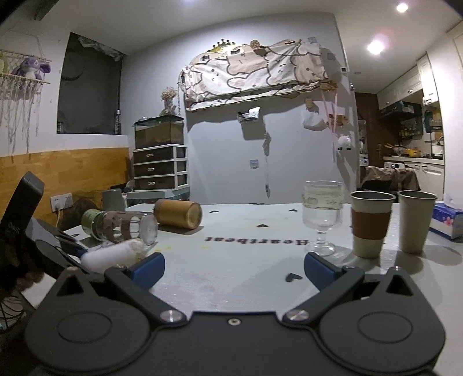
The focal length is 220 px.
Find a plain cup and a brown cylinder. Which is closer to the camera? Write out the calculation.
Plain cup: pixel (415, 221), depth ≈ 27.1 cm
Brown cylinder: pixel (178, 214), depth ≈ 51.7 cm
Comparison: 27.1 < 51.7
Closer to the camera: plain cup
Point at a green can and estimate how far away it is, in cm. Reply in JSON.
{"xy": [90, 220], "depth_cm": 43.7}
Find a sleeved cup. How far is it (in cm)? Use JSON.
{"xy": [370, 226], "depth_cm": 29.2}
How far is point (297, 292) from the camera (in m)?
0.252
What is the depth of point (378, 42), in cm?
119.9
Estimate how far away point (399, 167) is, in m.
2.149
